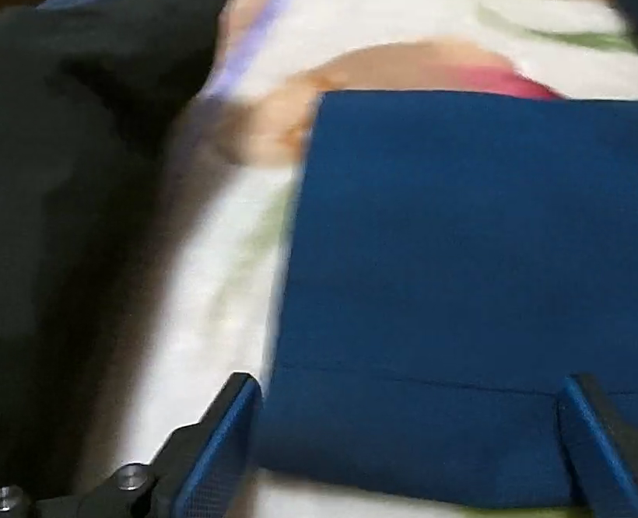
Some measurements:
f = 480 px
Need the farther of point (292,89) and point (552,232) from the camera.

Farther: point (292,89)

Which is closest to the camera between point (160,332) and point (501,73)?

Should be point (160,332).

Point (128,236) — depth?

Around 13.2 cm.

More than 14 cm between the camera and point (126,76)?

nope

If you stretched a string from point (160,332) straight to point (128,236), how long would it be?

Roughly 2.9 cm in a straight line.

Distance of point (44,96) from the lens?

The camera is 9.8 cm from point (44,96).

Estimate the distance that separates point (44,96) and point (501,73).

Roughly 16.0 cm in a straight line.

